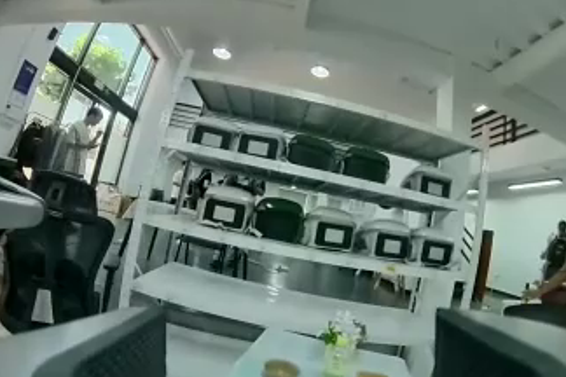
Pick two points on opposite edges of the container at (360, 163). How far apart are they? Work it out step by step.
Actual span ≈ 28.8 cm
Opposite edges: (342, 158), (388, 170)
Apparent span = √((388 − 342)² + (170 − 158)²) = 48 px
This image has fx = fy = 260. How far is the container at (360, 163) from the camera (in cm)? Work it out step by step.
Distance = focal length × actual span ÷ apparent span = 260 × 28.8 ÷ 48 = 156.0 cm
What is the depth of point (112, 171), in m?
5.811
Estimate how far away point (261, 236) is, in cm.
145.4
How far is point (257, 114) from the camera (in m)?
1.837
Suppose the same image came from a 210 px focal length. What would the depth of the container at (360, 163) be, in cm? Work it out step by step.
Distance = focal length × actual span ÷ apparent span = 210 × 28.8 ÷ 48 = 126.0 cm
